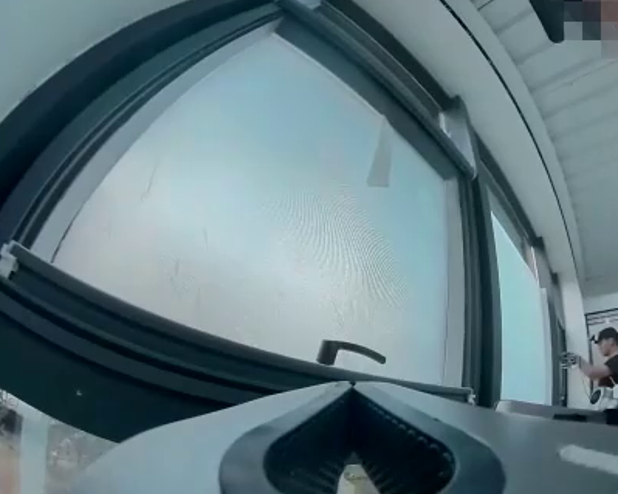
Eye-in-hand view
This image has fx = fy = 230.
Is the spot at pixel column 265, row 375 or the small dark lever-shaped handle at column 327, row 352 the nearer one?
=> The nearer one is the spot at pixel column 265, row 375.
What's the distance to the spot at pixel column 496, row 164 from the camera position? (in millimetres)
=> Around 1242 millimetres.
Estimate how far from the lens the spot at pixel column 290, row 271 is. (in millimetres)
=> Looks like 353 millimetres.
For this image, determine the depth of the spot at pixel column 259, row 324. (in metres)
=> I'd estimate 0.305 metres.
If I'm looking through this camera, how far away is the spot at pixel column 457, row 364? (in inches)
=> Its depth is about 17.3 inches.
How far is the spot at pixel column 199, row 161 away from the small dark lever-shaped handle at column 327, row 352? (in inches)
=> Estimated: 13.3 inches.
